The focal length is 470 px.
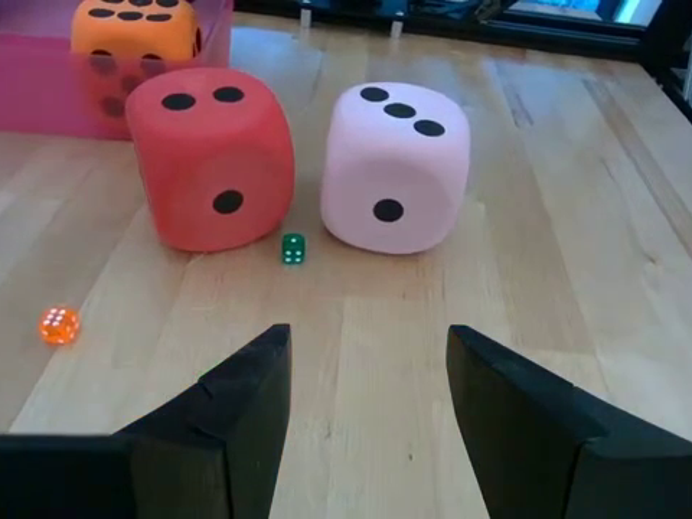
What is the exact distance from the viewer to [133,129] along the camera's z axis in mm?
237

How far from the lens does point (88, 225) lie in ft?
0.940

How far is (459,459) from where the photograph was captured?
0.219 metres

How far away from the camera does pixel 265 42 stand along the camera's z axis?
518 mm

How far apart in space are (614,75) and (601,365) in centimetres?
45.2

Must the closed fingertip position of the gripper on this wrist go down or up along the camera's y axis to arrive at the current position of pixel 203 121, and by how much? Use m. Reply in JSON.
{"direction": "up", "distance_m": 0.091}

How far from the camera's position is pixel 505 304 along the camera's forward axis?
29.1 cm

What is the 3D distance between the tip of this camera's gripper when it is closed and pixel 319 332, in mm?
150

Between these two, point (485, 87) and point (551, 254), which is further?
point (485, 87)

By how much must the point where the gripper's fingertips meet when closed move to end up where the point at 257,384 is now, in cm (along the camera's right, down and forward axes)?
(-1.9, -0.1, -3.7)

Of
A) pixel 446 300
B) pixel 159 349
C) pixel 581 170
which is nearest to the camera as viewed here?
pixel 159 349

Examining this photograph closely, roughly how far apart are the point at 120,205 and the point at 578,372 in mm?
299

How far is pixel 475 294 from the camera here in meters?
0.293

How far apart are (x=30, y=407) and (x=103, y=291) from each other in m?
0.071

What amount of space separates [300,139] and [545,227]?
204mm

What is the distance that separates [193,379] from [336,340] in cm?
7.7

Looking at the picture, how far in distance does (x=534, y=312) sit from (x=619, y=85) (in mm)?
407

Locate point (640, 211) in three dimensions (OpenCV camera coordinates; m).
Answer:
(0.236, -0.039, 0.383)

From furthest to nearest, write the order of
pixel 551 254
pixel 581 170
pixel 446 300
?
pixel 581 170 → pixel 551 254 → pixel 446 300

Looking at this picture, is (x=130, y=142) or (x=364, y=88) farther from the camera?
(x=130, y=142)

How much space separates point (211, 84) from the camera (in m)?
0.265

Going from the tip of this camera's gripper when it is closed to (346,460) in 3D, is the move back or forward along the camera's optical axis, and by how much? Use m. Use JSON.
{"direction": "forward", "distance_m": 0.101}

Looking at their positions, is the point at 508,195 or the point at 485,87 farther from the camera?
the point at 485,87

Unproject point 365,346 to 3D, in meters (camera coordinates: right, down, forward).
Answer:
(0.010, 0.048, 0.255)

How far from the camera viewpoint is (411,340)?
26.2 cm

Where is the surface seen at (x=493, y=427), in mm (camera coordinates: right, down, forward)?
(26, 30, 83)

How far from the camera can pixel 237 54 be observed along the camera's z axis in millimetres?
489
